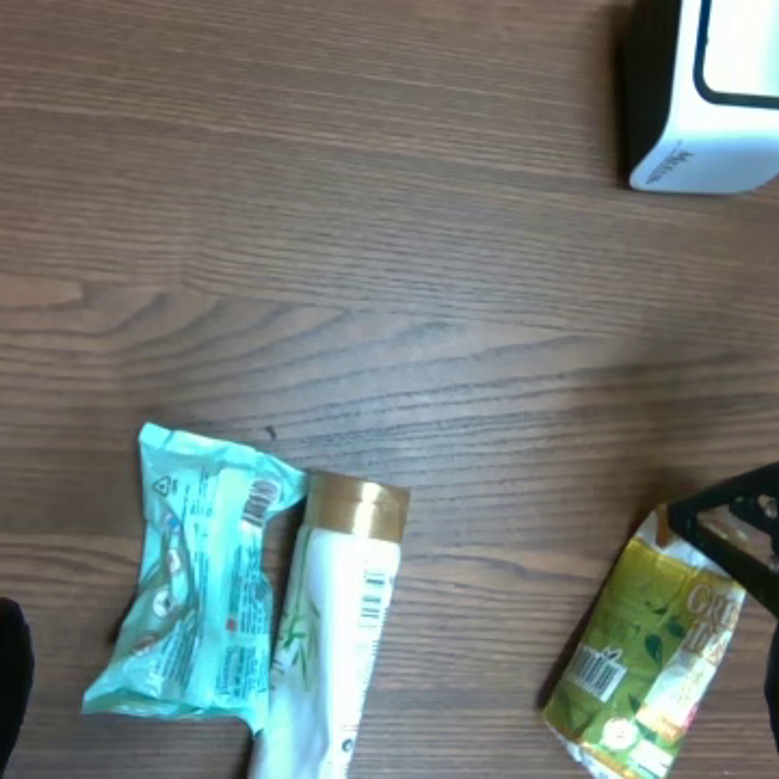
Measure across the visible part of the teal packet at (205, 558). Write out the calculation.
True size ≈ 12.2 cm
Endpoints: (172, 718), (230, 445)
Size in pixels = √((230 − 172)² + (718 − 445)²) = 279 px
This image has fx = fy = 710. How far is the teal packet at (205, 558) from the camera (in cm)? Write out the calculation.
Distance from the camera = focal length × true size ÷ size in pixels = 710 × 12.2 ÷ 279 = 31.0 cm
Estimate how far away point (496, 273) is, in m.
0.39
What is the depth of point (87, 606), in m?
0.33
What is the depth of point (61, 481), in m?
0.33
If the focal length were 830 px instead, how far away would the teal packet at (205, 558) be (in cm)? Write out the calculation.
Distance from the camera = focal length × true size ÷ size in pixels = 830 × 12.2 ÷ 279 = 36.3 cm
